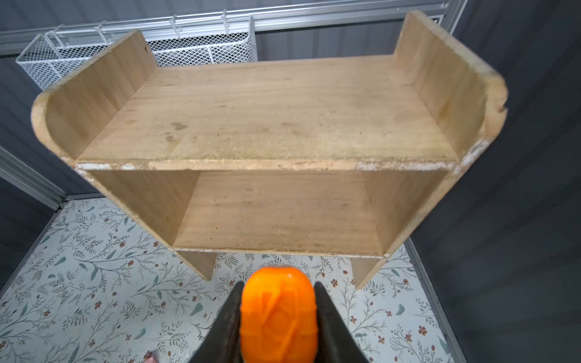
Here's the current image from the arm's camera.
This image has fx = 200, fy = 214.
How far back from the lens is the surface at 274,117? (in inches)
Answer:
The surface at 274,117 sits about 9.0 inches away.
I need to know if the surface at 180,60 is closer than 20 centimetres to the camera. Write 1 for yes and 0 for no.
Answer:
0
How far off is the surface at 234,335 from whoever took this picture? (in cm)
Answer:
It's 6.4 centimetres away.
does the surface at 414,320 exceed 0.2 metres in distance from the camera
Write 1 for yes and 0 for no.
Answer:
1
